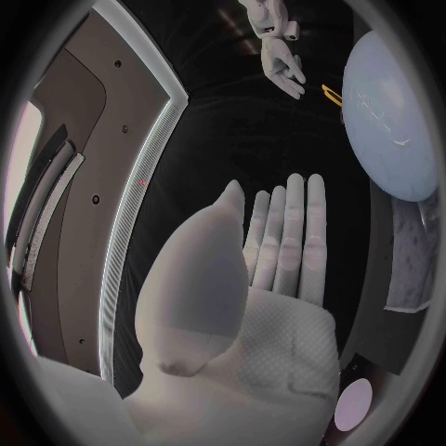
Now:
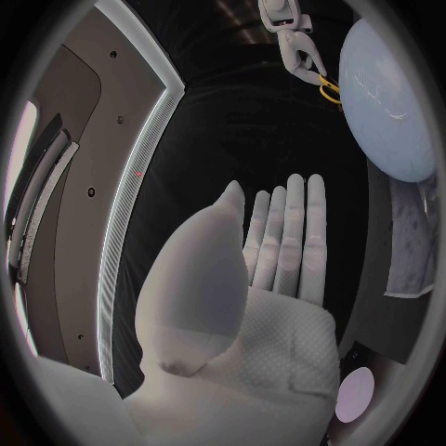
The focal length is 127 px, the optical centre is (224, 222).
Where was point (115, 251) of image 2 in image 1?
[119, 258]
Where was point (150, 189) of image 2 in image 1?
[154, 198]
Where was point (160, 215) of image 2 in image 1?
[163, 224]
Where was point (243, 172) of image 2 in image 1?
[247, 182]
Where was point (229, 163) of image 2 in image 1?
[231, 174]
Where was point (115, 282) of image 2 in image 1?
[118, 289]
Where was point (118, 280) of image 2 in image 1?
[121, 287]
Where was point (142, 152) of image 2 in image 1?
[146, 162]
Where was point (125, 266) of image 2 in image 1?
[128, 273]
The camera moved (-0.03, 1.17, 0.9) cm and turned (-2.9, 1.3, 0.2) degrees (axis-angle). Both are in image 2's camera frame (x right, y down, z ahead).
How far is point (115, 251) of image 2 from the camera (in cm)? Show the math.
Same point in image 1: (119, 258)
Lens distortion: too large to triangulate
Estimated depth: about 102.3 cm
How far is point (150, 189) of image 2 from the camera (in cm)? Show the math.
Same point in image 1: (154, 198)
Lens distortion: too large to triangulate
Estimated depth: about 105.8 cm
